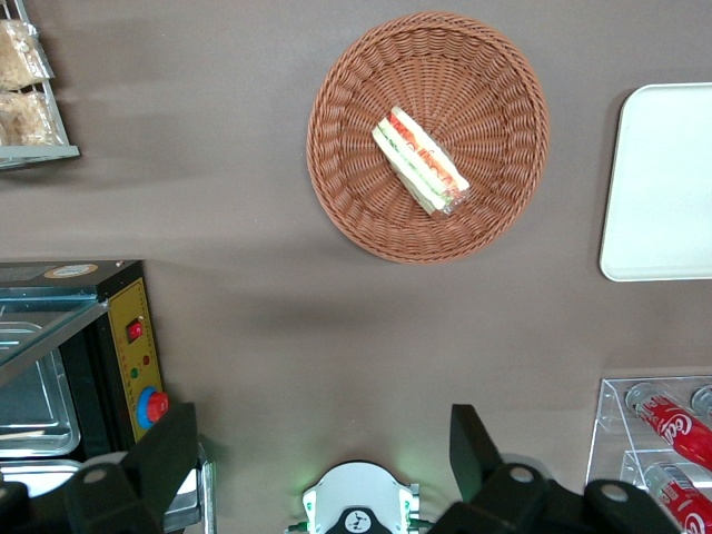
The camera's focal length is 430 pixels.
(1) What's the shallow reddish-brown wicker basket's width in millimetres? Tell me briefly.
Solution: Approximately 289 mm.
(2) I'm trying to figure out if the cream-white tray or the sandwich is closer to the camera. Which? Answer in a sentence.
Solution: The sandwich is nearer the lens.
(3) Give me the depth of the shallow reddish-brown wicker basket. [millimetres] Tell me briefly.
Solution: Somewhere near 569 mm.
